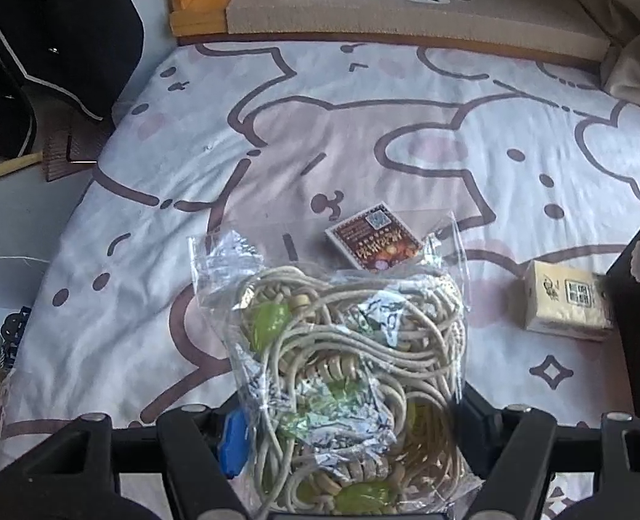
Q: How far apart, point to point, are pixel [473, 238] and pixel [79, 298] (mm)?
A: 313mm
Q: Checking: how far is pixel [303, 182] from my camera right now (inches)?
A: 15.0in
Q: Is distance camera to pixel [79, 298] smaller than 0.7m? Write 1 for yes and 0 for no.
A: 1
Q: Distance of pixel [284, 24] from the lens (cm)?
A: 52.6cm
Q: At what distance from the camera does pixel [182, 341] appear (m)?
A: 0.310m
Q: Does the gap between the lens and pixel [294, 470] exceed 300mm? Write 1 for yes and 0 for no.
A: 0
